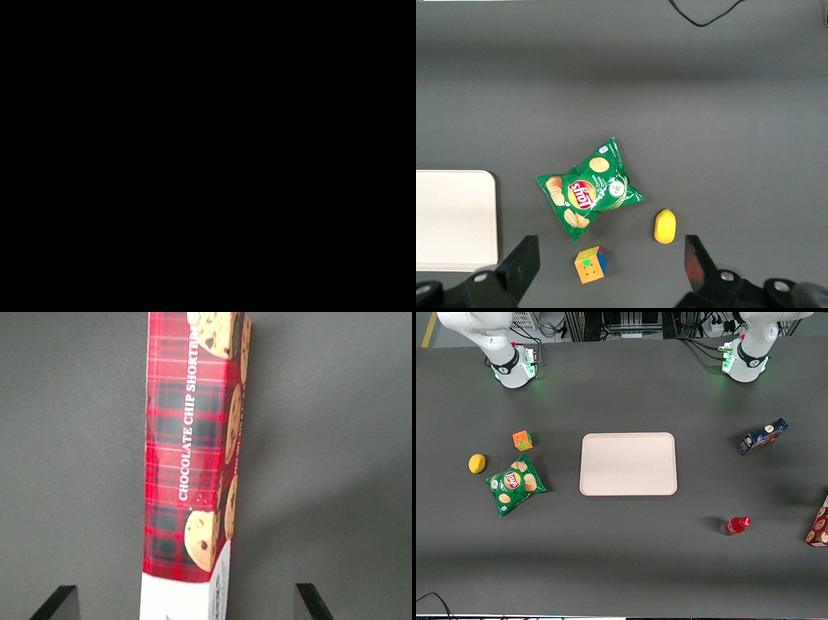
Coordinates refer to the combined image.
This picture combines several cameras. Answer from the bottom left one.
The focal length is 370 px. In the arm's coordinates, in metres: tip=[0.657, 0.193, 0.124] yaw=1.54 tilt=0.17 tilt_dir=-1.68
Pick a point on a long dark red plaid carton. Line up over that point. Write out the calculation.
Long dark red plaid carton: at (188, 452)
Spot straight below the gripper: (195, 561)
Offset right in the picture ≈ -0.002 m
Offset up in the picture ≈ 0.056 m
Picture right, in the arm's axes = (cos(yaw), sin(yaw)) = (cos(1.54), sin(1.54)) = (0.031, 1.000)
Picture up, in the arm's axes = (-sin(yaw), cos(yaw)) = (-1.000, 0.031)
Move = offset right × picture right + offset up × picture up = -0.002 × (0.031, 1.000) + 0.056 × (-1.000, 0.031) = (-0.056, 0.000) m
Target = tip + move = (0.657, 0.193) + (-0.056, 0.000) = (0.601, 0.193) m
Distance to move = √((-0.056)² + 0.000²) = 0.056 m
Lined up already (within 0.02 m)? 0.056 ≥ 0.02, so no
